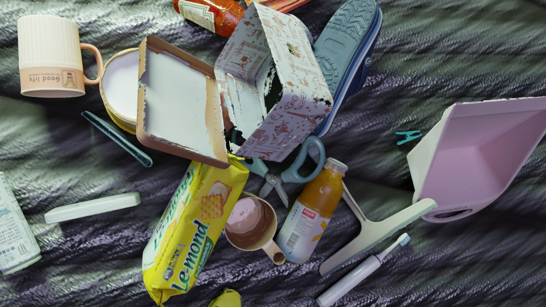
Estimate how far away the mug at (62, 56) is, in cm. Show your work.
Opposite edges: (18, 59), (102, 59)
Actual size across the view ~ 12.7 cm
Apparent size = 102 - 18 = 84 px
Focal length ~ 390 px
Distance = focal length * actual size / apparent size = 390 * 12.7 / 84 = 59.0 cm
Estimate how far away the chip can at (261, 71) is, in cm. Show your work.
Opposite edges: (249, 7), (248, 137)
Actual size across the view ~ 21.8 cm
Apparent size = sqrt((249 - 248)**2 + (137 - 7)**2) = 130 px
Distance = focal length * actual size / apparent size = 390 * 21.8 / 130 = 65.4 cm
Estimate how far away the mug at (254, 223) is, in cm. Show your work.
Opposite edges: (223, 227), (285, 258)
Actual size across the view ~ 11.5 cm
Apparent size = sqrt((285 - 223)**2 + (258 - 227)**2) = 69 px
Distance = focal length * actual size / apparent size = 390 * 11.5 / 69 = 65.0 cm
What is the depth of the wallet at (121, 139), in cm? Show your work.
Opposite edges: (85, 110), (152, 165)
Actual size across the view ~ 13.3 cm
Apparent size = sqrt((152 - 85)**2 + (165 - 110)**2) = 87 px
Distance = focal length * actual size / apparent size = 390 * 13.3 / 87 = 59.6 cm
